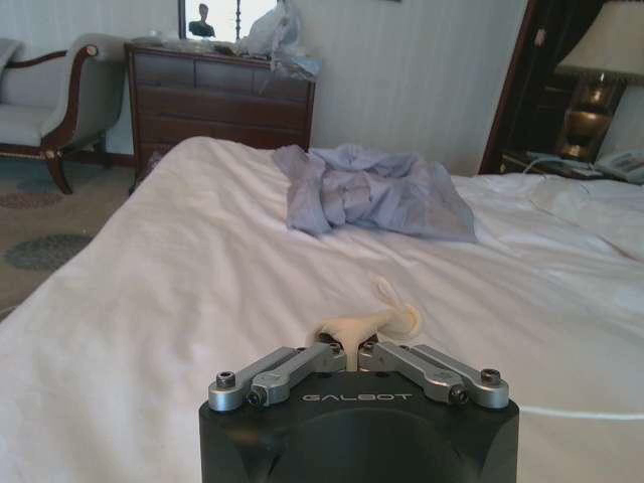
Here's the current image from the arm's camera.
> Can you tell me whether point column 185, row 106 or point column 606, row 45 is closer to the camera?
point column 606, row 45
> Can you tell me whether point column 506, row 252 or point column 558, row 290 is closer to the camera?
point column 558, row 290
> Can you tell me whether point column 392, row 23 or point column 546, row 435 is closer to the camera?
point column 546, row 435
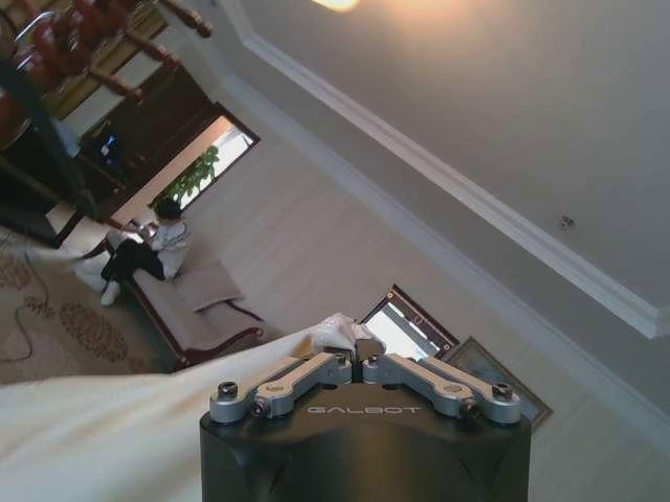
> Can you tell me whether point column 427, row 131 or point column 293, row 58 is closer to the camera?
point column 427, row 131
> Can you tell me whether point column 200, row 130 or point column 178, row 273 is closer to the camera?
point column 178, row 273
> Can you tell me whether point column 254, row 273 or point column 59, row 316 is closer to the camera?
point column 59, row 316
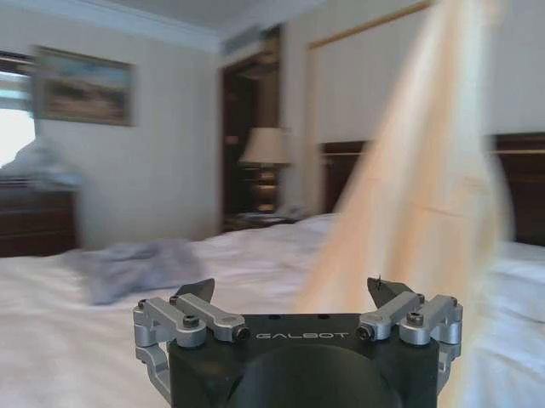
> Can you tell me whether point column 324, row 160 or point column 232, row 114 is closer to the camera?
point column 324, row 160
